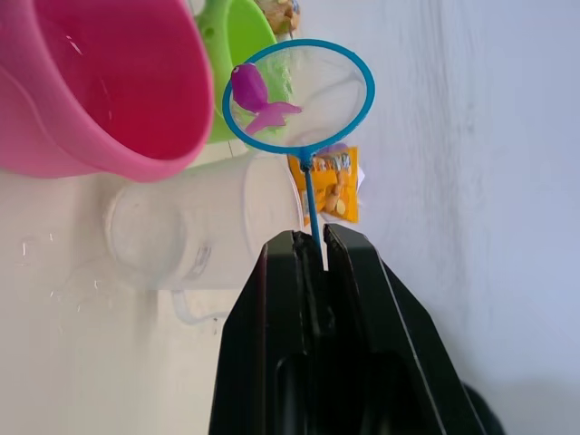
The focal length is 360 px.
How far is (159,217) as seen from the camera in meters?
0.213

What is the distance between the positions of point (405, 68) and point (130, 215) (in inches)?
22.91

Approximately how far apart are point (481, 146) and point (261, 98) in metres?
0.606

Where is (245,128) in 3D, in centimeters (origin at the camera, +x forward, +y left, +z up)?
(17.2, 2.2, 4.2)

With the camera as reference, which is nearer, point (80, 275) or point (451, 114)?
point (80, 275)

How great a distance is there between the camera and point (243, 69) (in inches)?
6.92

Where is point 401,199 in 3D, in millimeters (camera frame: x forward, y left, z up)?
(705, -220, 29)

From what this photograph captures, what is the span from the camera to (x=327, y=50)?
19.2 centimetres

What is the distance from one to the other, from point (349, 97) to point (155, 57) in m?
0.108

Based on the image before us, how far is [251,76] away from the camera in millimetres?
176

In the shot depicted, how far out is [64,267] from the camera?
0.655 ft

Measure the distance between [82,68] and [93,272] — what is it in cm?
11.8

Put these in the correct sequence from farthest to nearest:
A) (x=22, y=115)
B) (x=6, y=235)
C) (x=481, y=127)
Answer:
(x=481, y=127) → (x=6, y=235) → (x=22, y=115)

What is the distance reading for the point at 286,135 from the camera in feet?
0.552

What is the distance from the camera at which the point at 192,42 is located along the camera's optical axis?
0.185 metres

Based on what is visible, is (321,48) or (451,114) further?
(451,114)

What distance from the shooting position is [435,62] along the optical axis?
629 millimetres

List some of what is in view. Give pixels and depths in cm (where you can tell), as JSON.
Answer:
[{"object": "clear cup", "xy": [181, 226]}, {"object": "pink fish", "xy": [251, 95], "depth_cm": 17.5}]
